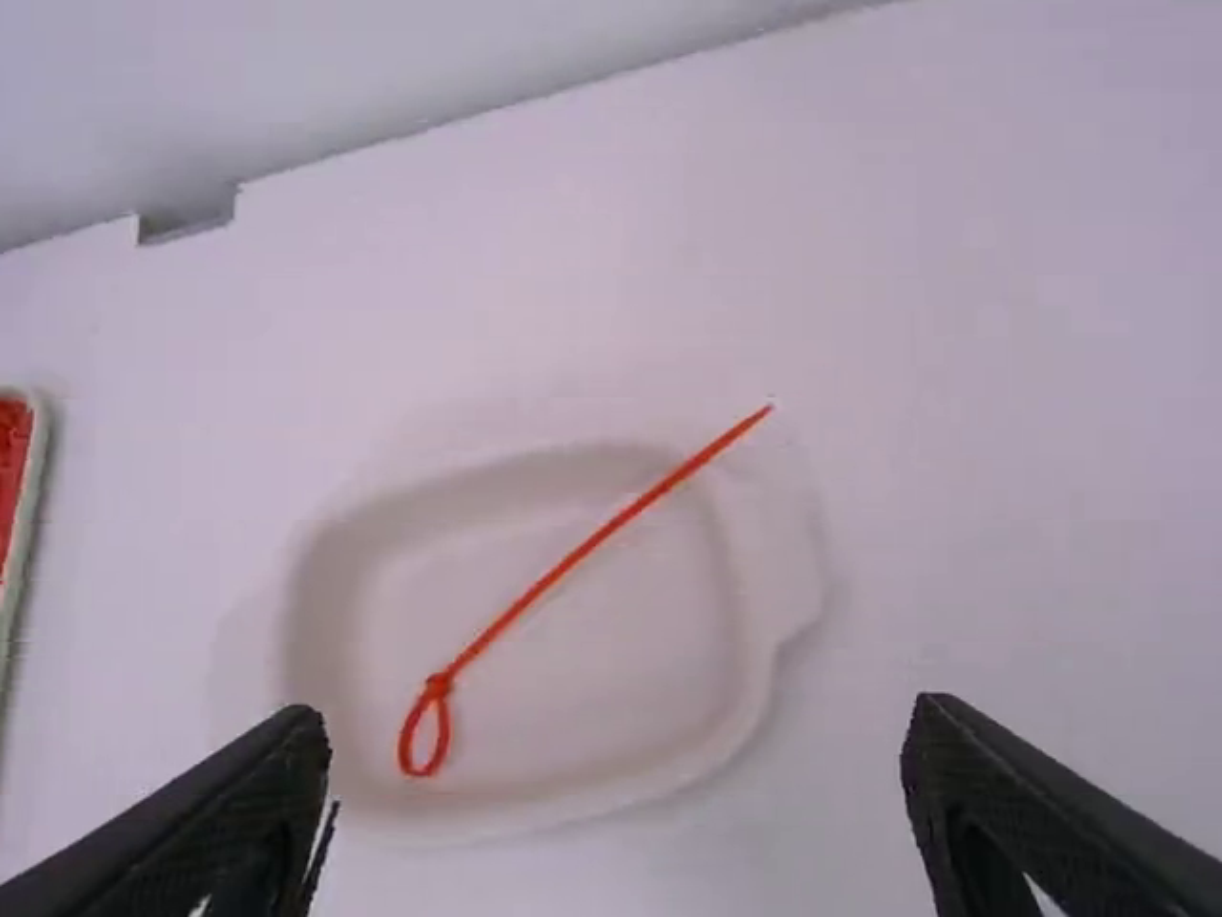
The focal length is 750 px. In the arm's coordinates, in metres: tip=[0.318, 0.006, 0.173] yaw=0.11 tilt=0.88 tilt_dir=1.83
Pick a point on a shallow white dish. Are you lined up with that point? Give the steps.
Shallow white dish: pixel (631, 682)
Going straight down, the gripper lands at: (722, 776)
Offset right in the image ≈ -0.034 m
Offset up in the image ≈ 0.036 m
Image right, in the arm's axes = (cos(yaw), sin(yaw)) = (cos(0.11), sin(0.11)) = (0.994, 0.110)
Image up, in the arm's axes = (-sin(yaw), cos(yaw)) = (-0.110, 0.994)
Move = offset right × image right + offset up × image up = -0.034 × (0.994, 0.110) + 0.036 × (-0.110, 0.994) = (-0.038, 0.032) m
Target = tip + move = (0.318, 0.006) + (-0.038, 0.032) = (0.280, 0.038) m
Length of the move = √((-0.038)² + 0.032²) = 0.050 m
Lined up (within 0.02 m)? 0.050 ≥ 0.02, so no
